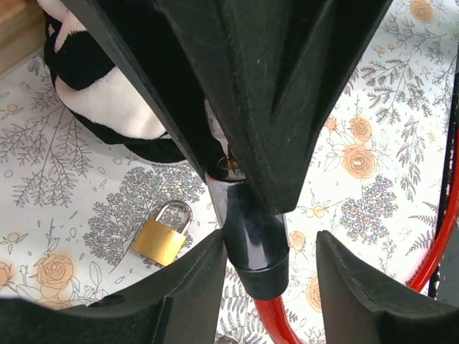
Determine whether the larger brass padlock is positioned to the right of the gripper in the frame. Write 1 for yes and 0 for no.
0
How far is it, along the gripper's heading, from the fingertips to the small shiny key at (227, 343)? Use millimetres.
8mm
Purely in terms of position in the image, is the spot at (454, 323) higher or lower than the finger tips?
lower
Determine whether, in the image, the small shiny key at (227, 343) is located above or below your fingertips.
below
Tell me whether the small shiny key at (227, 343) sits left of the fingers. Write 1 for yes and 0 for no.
1
